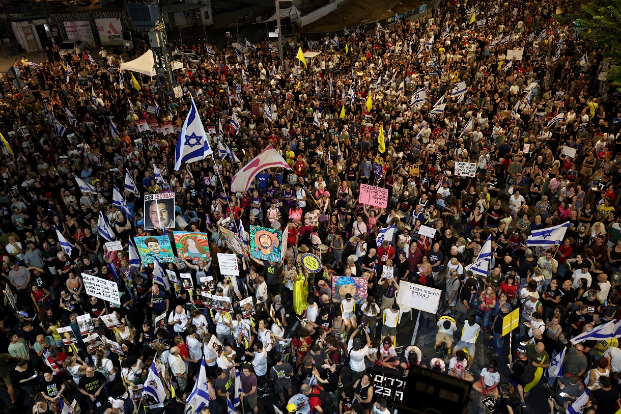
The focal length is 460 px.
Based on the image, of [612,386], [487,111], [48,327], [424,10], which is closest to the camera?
[612,386]

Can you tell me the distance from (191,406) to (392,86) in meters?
17.8

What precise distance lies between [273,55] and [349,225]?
2055cm

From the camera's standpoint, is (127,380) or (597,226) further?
(597,226)

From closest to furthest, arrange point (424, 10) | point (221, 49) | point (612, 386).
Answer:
point (612, 386) → point (221, 49) → point (424, 10)

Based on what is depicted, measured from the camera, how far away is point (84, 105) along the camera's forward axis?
21.6 metres

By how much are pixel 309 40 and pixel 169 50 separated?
43.6 ft

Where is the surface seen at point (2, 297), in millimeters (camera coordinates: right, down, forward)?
(-7878, 2307, 11898)

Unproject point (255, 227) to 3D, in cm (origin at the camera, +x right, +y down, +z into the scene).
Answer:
(-129, 49, 1088)

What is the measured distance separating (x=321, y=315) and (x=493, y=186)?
7774mm

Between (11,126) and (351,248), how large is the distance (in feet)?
56.3

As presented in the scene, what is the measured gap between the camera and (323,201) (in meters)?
13.3

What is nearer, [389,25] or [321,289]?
[321,289]

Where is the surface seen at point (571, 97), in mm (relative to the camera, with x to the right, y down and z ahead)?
(10678, -4471, 18984)

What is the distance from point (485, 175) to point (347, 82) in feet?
32.4

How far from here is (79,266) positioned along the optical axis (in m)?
11.5

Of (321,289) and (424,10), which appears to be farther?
(424,10)

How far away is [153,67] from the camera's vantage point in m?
23.0

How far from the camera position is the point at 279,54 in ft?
96.6

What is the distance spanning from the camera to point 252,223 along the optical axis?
13.1 metres

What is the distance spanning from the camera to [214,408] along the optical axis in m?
8.66

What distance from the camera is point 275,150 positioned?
12664mm

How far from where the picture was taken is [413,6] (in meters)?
48.8
